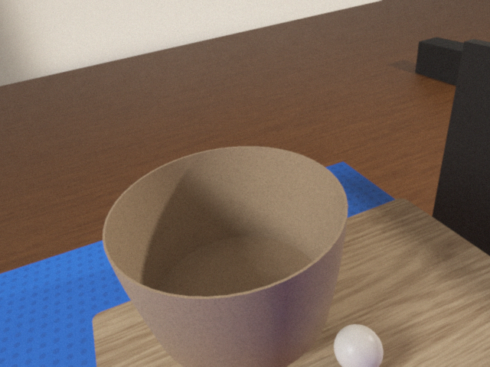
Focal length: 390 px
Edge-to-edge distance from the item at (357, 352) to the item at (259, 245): 1.7cm
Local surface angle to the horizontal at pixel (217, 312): 87°
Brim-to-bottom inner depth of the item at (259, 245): 13.1cm
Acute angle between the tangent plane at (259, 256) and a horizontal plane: 0°
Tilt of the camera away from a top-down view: 57°
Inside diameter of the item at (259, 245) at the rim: 23.2cm
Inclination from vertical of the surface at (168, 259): 9°
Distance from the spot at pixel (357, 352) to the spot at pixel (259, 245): 20.5cm
